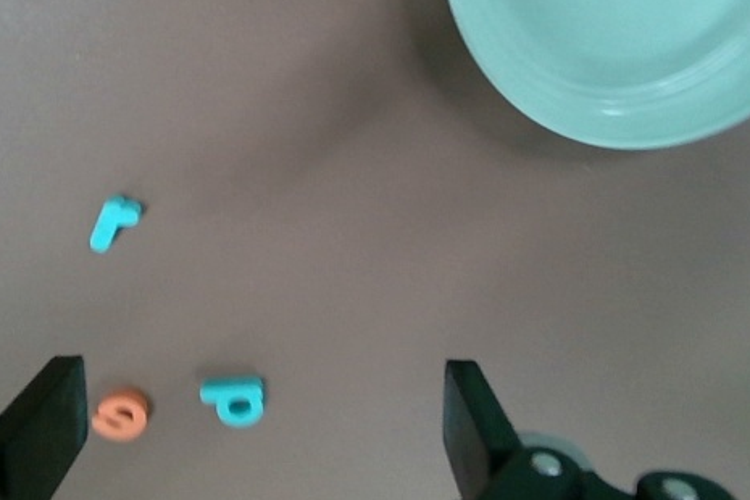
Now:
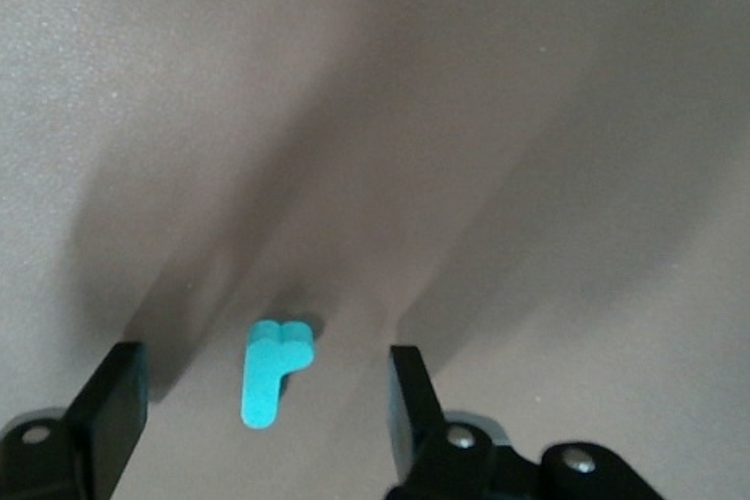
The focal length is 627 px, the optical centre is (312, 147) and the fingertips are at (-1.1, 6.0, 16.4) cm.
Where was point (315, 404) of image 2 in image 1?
[133, 247]
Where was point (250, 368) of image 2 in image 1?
[101, 218]
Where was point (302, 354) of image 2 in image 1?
[132, 215]
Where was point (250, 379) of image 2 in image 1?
[99, 224]
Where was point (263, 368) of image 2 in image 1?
[108, 219]
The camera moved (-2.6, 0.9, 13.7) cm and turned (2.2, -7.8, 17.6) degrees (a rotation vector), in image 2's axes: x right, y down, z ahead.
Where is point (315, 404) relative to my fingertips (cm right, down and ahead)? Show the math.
Match in image 1: (133, 247)
Lens distortion: small
Corrected for the turn = (133, 247) rotated by (-2.2, 7.8, -17.6) degrees = (261, 305)
Disparity in y = 305 − 404 = -99 px
Pixels from centre = 305 − 147 = 158 px
Depth = (focal length × move down − pixels from centre × move ahead) / disparity = (627 × 0.9 − 158 × 13.7) / (-99) = (564.3 − 2164.6) / (-99) = -1600.3 / (-99) = 16.2 cm
Right of the camera = (x − centre x) × depth / focal length = (315 − 312) × 16.2 / 627 = 0.1 cm
Down from the camera = (y − centre y) × depth / focal length = (404 − 147) × 16.2 / 627 = 6.6 cm
From the fingertips = (right, down, depth) − fingertips = (0.1, 6.6, 16.2) − (-1.1, 6.0, 16.4) = (1.2, 0.6, -0.2) cm
Is that point where the fingertips would close? yes
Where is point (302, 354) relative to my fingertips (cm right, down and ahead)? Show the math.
Match in image 1: (132, 215)
Lens distortion: small
Corrected for the turn = (132, 215) rotated by (-2.2, 7.8, -17.6) degrees = (251, 275)
Disparity in y = 275 − 354 = -79 px
Pixels from centre = 275 − 147 = 128 px
Depth = (focal length × move down − pixels from centre × move ahead) / disparity = (627 × 0.9 − 128 × 13.7) / (-79) = (564.3 − 1753.6) / (-79) = -1189.3 / (-79) = 15.1 cm
Right of the camera = (x − centre x) × depth / focal length = (302 − 312) × 15.1 / 627 = -0.2 cm
Down from the camera = (y − centre y) × depth / focal length = (354 − 147) × 15.1 / 627 = 5.0 cm
From the fingertips = (right, down, depth) − fingertips = (-0.2, 5.0, 15.1) − (-1.1, 6.0, 16.4) = (0.9, -1.0, -1.3) cm
Is that point where the fingertips would close? maybe
